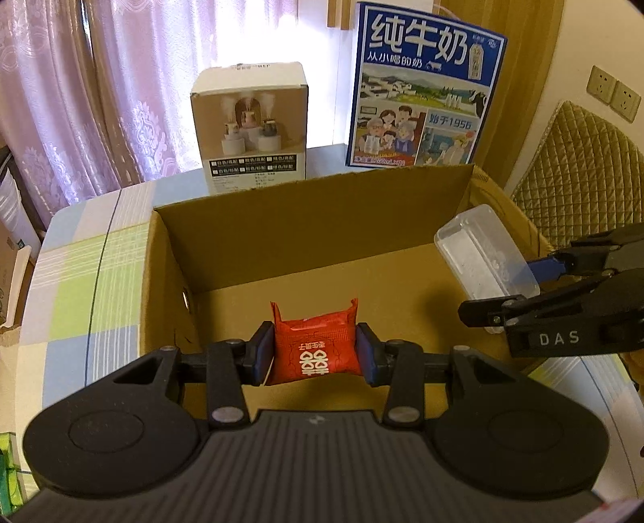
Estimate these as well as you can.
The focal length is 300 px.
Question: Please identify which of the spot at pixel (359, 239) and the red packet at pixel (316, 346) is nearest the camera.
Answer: The red packet at pixel (316, 346).

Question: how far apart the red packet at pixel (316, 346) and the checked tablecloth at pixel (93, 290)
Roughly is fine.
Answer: Approximately 33cm.

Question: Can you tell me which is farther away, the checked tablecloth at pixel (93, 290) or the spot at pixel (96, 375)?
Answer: The checked tablecloth at pixel (93, 290).

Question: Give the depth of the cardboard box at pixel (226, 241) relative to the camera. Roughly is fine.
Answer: Approximately 27cm.

